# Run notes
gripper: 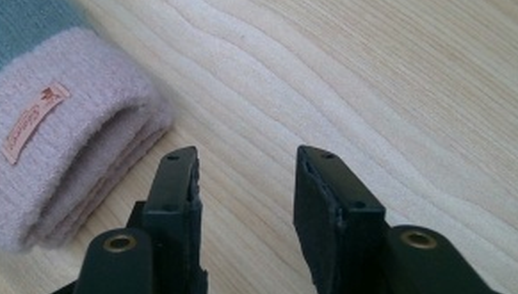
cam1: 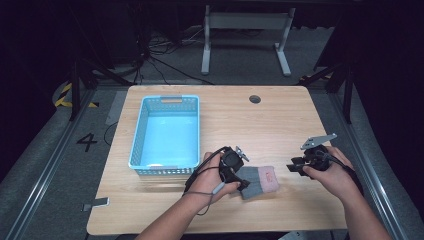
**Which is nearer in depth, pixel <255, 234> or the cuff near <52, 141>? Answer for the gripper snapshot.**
The cuff near <52, 141>.

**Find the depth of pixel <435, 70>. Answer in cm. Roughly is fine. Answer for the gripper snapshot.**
19cm.

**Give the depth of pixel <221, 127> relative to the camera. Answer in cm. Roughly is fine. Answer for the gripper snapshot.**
17cm.

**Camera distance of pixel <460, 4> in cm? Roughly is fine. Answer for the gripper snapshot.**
20cm.

